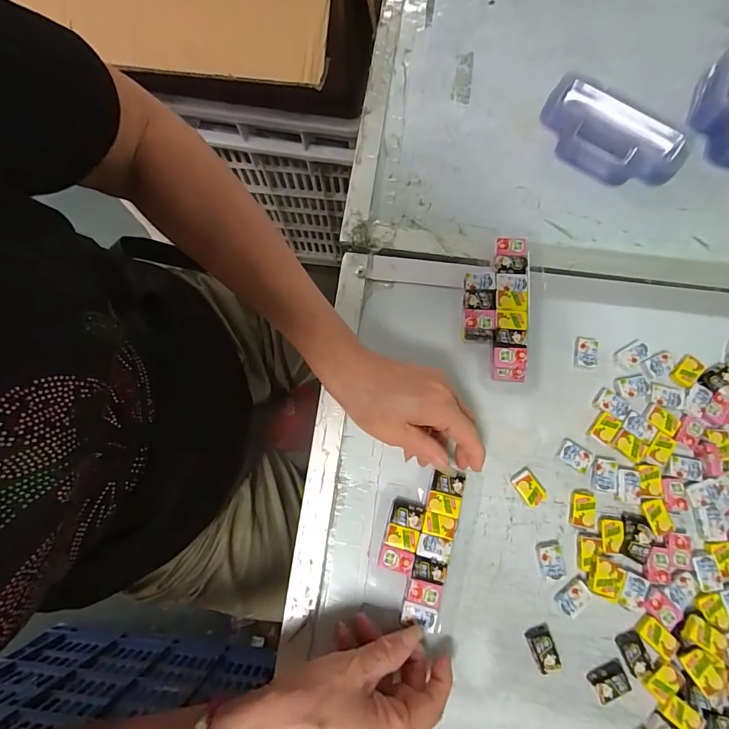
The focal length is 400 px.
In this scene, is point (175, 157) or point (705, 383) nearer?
point (175, 157)

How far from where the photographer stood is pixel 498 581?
0.31 meters

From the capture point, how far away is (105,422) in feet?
0.83

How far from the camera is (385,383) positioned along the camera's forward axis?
0.28 meters

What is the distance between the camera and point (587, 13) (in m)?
0.45

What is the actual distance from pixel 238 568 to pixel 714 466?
1.444ft

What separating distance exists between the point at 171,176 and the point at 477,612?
1.257ft

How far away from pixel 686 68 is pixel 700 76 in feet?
0.06

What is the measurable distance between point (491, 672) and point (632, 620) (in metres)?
0.12

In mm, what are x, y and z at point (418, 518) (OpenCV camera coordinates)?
(43, 122, 317)

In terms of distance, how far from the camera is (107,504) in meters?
0.26

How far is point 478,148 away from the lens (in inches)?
16.25

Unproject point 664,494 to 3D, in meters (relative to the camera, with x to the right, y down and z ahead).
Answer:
(0.241, 0.104, 0.322)

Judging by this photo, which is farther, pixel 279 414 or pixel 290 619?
pixel 279 414

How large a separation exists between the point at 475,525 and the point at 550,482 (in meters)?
0.07

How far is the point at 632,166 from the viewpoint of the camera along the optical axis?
392 mm

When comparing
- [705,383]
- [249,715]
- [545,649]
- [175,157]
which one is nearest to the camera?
[249,715]

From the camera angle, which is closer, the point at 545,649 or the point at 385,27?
the point at 545,649

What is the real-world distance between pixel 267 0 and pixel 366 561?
0.65 meters

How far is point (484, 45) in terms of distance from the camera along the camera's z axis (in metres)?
0.46

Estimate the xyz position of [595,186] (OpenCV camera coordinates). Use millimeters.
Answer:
(232, -179, 402)

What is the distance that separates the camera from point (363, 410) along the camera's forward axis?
0.28 meters

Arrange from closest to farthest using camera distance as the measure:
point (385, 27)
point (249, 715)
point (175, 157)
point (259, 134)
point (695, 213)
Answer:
point (249, 715) → point (175, 157) → point (695, 213) → point (385, 27) → point (259, 134)
